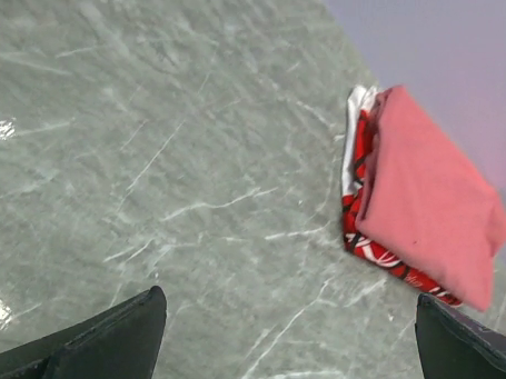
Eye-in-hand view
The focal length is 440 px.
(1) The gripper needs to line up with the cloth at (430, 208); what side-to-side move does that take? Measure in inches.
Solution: Measured left/right from the fingertips, the cloth at (430, 208) sits 6 in right.
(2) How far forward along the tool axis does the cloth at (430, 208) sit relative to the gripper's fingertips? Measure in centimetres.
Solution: The remaining forward travel before the fingers are even with the cloth at (430, 208) is 29 cm.
